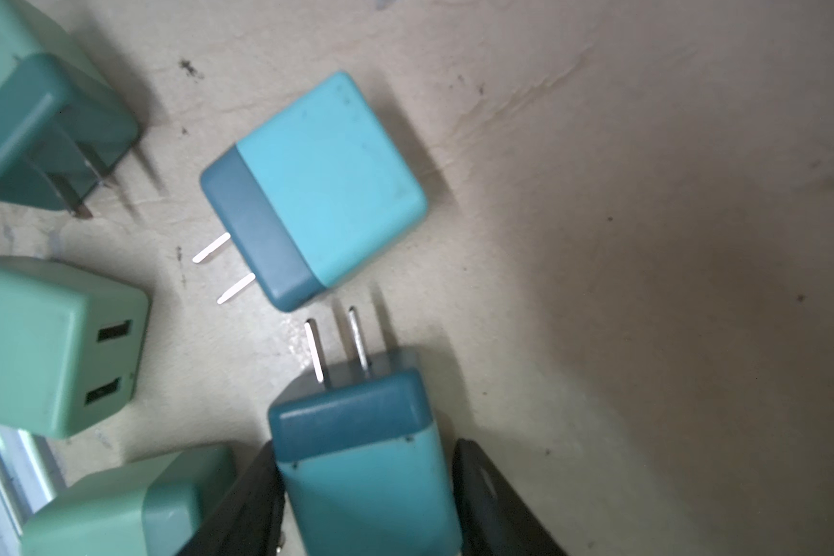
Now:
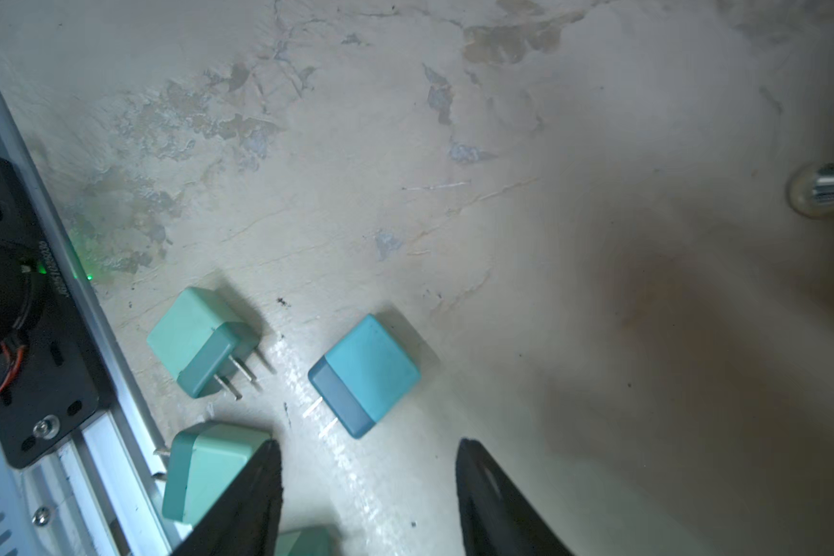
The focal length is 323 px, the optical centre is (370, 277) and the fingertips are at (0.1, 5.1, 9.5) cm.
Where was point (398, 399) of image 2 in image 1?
[375, 252]
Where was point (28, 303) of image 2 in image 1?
out of view
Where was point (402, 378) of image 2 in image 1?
[390, 203]
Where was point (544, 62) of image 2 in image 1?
out of view
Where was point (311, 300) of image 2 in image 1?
[242, 72]
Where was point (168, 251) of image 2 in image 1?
out of view
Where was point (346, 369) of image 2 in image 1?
[277, 173]
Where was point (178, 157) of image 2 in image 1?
out of view
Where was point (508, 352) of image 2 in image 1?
[590, 213]
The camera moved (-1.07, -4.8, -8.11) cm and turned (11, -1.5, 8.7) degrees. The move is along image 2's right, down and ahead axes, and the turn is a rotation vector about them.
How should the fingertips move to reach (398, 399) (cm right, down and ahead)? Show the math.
Match in image 1: (375, 252)
Lens distortion: small, but non-square pixels can throw off triangulation
Depth by eye: about 15.8 cm
Right of the camera: about 1.3 cm
Down from the camera: about 5.6 cm
Offset = (right, down, depth) - fingertips = (1.3, 5.6, 15.8) - (0.1, 5.1, 9.5) = (1.2, 0.5, 6.3) cm
Between the fingers? no
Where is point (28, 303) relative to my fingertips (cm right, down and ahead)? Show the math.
Match in image 1: out of view, so can't triangulate
Depth by eye: about 20.2 cm
Right of the camera: about -21.5 cm
Down from the camera: about 1.5 cm
Offset = (right, down, depth) - fingertips = (-21.5, 1.5, 20.2) - (0.1, 5.1, 9.5) = (-21.6, -3.6, 10.7) cm
Between the fingers? no
